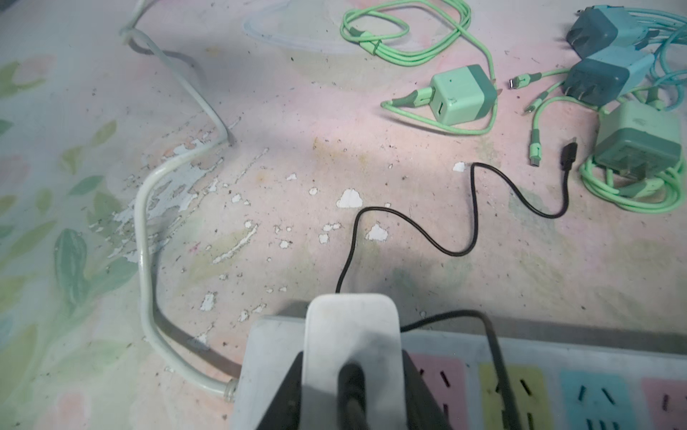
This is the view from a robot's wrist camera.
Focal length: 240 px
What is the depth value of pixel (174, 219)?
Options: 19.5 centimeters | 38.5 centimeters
19.5 centimeters
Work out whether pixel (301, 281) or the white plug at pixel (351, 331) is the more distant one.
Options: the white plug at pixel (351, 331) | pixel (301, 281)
pixel (301, 281)
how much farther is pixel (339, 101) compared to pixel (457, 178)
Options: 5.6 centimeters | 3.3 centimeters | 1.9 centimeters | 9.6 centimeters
3.3 centimeters
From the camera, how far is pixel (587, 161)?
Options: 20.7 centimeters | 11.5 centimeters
20.7 centimeters
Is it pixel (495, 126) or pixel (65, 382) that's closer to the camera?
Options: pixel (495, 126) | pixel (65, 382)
pixel (65, 382)
